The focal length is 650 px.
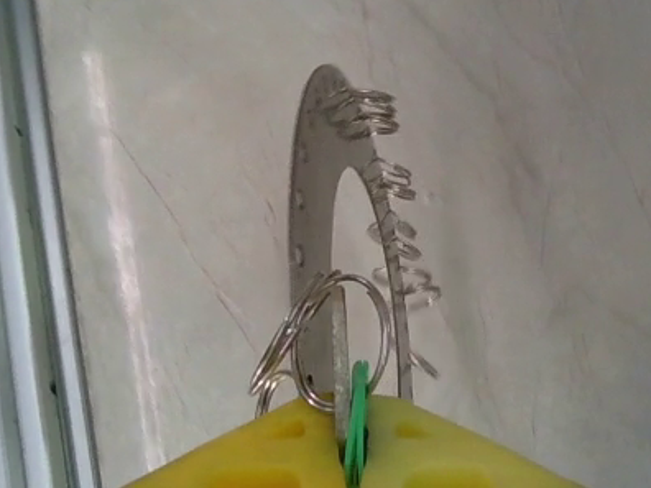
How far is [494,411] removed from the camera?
0.922 ft

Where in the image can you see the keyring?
[309, 206]

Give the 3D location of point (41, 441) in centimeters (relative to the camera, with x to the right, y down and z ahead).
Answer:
(-12.3, 8.5, 28.9)

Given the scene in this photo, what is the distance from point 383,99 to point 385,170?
32 millimetres

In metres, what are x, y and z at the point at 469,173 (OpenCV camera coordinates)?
(0.064, -0.031, 0.284)

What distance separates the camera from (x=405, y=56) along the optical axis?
286mm

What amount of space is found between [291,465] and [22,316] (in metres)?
0.26

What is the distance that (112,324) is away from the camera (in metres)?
0.29

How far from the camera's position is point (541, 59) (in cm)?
28.3

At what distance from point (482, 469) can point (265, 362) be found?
0.667 feet

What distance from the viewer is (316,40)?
288 millimetres

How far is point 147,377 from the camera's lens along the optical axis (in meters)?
0.29

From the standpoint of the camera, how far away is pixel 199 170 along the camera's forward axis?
289mm

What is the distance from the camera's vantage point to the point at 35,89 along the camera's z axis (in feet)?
0.97

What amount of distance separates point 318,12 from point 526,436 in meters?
0.21
